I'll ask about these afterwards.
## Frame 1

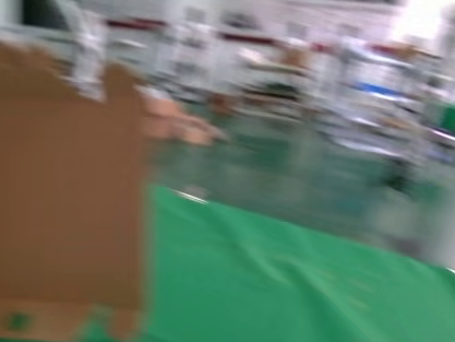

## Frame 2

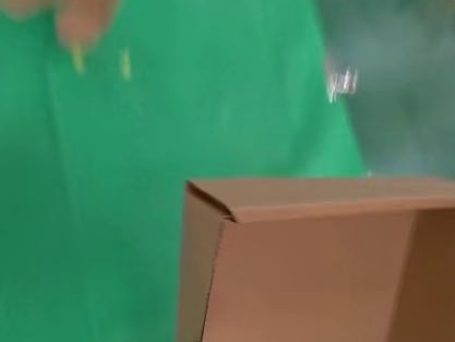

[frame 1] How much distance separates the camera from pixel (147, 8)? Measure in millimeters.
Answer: 5968
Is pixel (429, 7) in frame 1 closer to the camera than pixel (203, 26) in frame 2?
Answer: no
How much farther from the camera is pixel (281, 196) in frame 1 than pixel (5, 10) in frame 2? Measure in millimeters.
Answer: 2527
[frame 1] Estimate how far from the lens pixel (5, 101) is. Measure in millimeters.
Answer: 356
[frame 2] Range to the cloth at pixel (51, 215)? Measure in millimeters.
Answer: 348
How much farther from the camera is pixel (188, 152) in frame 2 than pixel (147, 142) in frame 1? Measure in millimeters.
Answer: 101
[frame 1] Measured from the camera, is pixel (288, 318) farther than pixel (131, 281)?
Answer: yes
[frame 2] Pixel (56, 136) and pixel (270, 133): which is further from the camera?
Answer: pixel (270, 133)
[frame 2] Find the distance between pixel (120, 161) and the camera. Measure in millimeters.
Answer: 411
